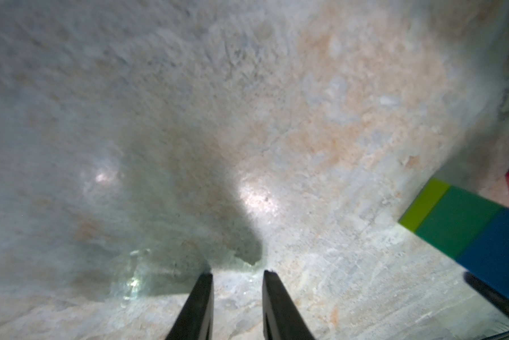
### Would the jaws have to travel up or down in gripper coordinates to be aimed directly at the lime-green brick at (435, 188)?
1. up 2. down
1

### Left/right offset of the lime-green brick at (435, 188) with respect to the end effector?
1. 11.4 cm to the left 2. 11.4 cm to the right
2

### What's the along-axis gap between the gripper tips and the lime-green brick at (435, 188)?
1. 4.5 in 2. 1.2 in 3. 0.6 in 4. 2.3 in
2

